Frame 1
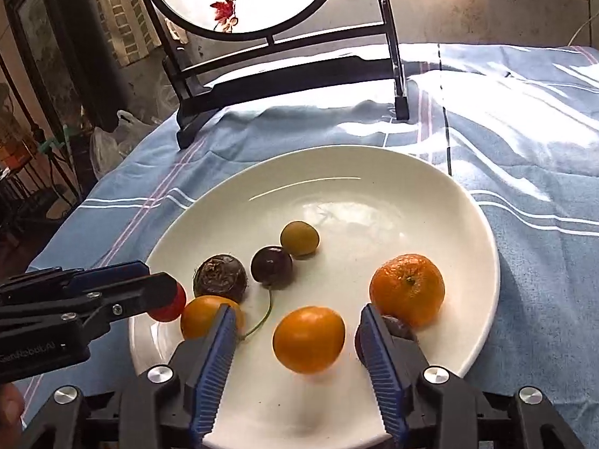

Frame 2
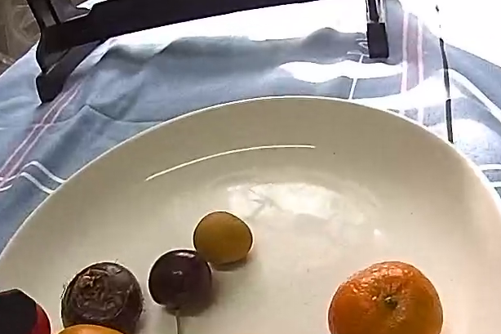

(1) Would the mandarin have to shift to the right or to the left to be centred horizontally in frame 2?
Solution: left
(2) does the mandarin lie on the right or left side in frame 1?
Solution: right
